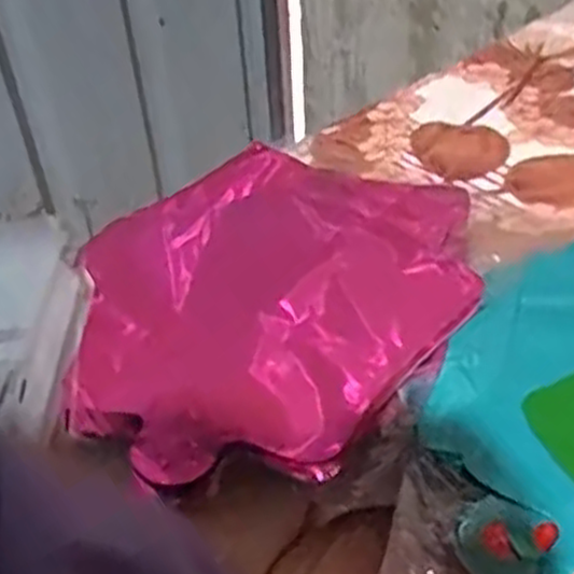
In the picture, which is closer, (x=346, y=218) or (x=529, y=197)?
(x=346, y=218)

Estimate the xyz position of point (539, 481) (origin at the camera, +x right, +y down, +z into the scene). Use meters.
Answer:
(0.121, 0.093, 0.395)

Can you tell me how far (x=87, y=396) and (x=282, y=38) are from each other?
4.511 ft

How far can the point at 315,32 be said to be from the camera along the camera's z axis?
1.519 m

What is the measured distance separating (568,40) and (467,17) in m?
0.453

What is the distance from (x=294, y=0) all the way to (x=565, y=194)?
117.9 cm

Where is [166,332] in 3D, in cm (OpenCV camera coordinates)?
(-7.0, 2.6, 47.9)

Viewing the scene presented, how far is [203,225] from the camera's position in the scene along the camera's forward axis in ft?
1.792

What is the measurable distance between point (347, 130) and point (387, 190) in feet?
0.378

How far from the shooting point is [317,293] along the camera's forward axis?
0.490m

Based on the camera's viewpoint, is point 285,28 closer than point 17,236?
No

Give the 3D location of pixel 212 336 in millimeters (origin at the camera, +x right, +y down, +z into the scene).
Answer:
(-43, 29, 477)

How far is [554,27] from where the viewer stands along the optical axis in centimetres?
80.5

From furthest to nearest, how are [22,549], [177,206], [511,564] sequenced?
[177,206], [511,564], [22,549]

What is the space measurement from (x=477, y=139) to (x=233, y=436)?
35.8cm

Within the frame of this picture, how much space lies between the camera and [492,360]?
17.36 inches

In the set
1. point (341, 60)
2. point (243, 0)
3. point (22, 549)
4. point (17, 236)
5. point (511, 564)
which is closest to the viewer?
point (22, 549)

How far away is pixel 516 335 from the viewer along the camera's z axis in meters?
0.451

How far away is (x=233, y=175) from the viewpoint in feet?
2.011

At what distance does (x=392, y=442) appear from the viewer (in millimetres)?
417

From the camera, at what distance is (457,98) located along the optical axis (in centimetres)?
71.5

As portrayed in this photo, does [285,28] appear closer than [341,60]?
No
